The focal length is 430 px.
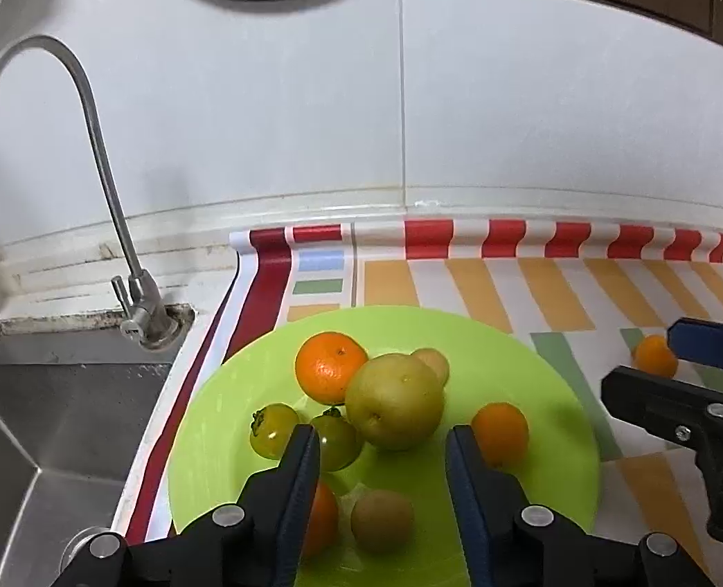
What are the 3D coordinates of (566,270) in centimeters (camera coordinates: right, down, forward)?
(18.7, -2.4, 36.0)

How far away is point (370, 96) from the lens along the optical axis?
0.327 m

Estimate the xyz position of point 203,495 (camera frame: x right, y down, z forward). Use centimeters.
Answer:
(-7.8, 9.6, 17.8)

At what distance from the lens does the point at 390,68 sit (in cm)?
31.3

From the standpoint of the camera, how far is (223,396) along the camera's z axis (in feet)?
0.764

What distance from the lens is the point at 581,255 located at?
1.242ft

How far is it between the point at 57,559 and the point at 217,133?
0.501 metres

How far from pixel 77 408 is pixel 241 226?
0.796ft

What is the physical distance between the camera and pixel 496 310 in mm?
317

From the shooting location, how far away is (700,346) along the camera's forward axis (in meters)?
0.136

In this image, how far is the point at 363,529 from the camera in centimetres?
15.6

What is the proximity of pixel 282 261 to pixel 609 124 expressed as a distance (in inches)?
13.19

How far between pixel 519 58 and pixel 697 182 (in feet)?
0.813

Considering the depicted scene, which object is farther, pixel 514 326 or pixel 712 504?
pixel 514 326

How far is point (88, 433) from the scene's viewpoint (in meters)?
0.363

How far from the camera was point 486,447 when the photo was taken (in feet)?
0.605

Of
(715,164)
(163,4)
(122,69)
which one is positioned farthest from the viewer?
(715,164)

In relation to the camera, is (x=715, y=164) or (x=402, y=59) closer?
(x=402, y=59)

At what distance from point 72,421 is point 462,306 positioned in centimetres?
40.1

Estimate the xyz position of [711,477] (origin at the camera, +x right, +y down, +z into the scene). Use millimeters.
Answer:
(83, 42, 68)

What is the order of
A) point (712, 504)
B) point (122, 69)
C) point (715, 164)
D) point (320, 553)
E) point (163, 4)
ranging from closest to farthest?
point (712, 504) → point (320, 553) → point (163, 4) → point (122, 69) → point (715, 164)

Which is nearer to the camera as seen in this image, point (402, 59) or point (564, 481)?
point (564, 481)

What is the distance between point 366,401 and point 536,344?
151 millimetres
